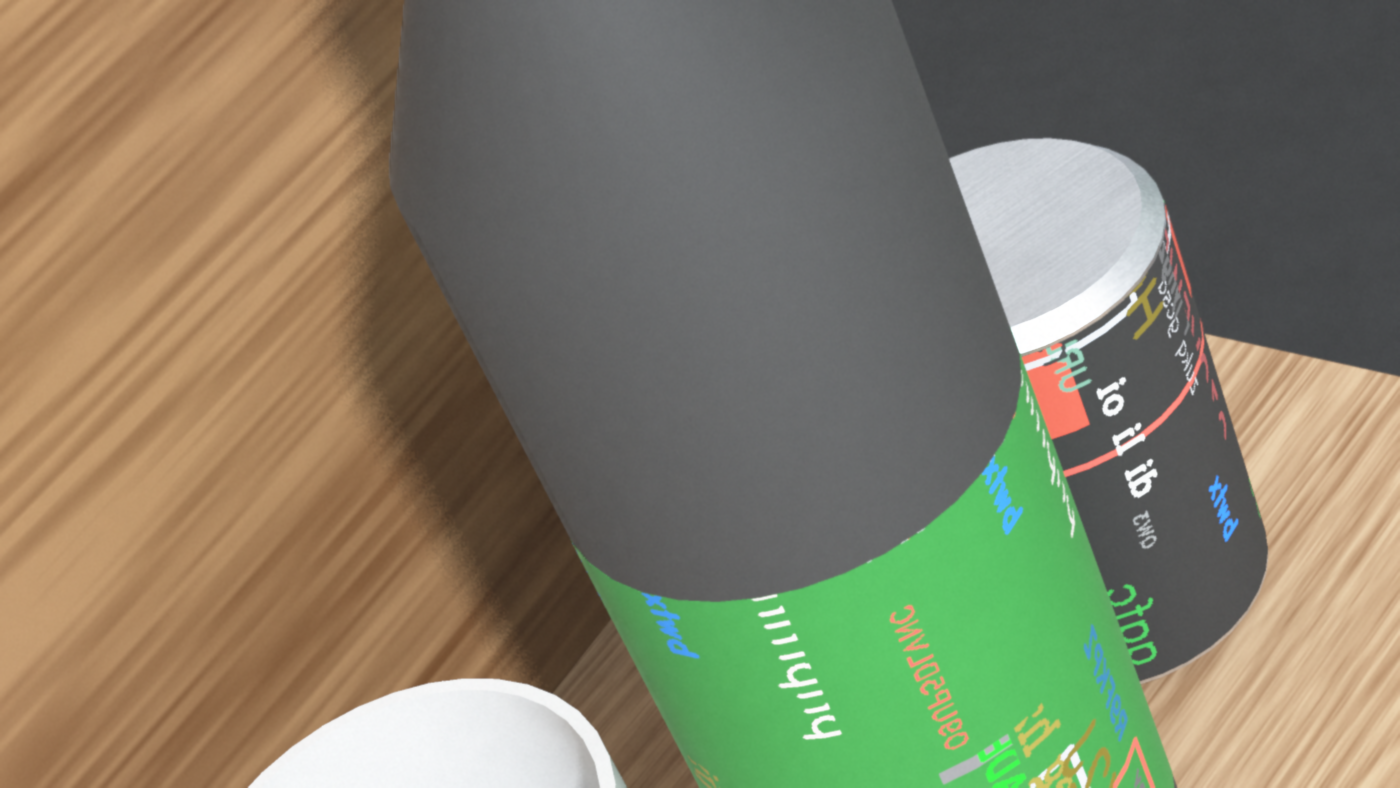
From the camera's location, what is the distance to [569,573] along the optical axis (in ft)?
2.33

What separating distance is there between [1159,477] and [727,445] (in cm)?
18.1

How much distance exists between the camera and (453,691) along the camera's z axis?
0.58 meters

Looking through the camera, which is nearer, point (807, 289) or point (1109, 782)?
point (807, 289)

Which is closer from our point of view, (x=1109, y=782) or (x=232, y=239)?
(x=1109, y=782)

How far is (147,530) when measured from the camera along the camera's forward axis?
1.974ft

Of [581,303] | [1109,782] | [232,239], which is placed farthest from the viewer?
[232,239]

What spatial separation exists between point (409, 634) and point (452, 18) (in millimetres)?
265

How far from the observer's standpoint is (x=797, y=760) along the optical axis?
0.51 m

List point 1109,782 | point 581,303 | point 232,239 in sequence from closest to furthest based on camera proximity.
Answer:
point 581,303
point 1109,782
point 232,239

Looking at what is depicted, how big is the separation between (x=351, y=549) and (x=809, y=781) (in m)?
0.18

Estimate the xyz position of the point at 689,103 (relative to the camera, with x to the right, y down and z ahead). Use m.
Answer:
(-0.002, -0.044, 0.426)

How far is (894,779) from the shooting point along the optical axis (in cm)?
50.6

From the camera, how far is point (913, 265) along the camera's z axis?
457 millimetres

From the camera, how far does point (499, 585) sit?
2.269 feet

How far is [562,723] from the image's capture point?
22.24 inches

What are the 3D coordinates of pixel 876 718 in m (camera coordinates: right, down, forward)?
(0.031, 0.057, 0.496)

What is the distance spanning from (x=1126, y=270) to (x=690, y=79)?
184 millimetres

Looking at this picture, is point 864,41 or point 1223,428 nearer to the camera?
point 864,41

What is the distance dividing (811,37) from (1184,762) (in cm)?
25.0

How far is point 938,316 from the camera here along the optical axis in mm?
465

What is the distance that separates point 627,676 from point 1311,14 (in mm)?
1837

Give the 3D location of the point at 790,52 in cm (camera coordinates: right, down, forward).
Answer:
(1.4, -5.2, 43.3)
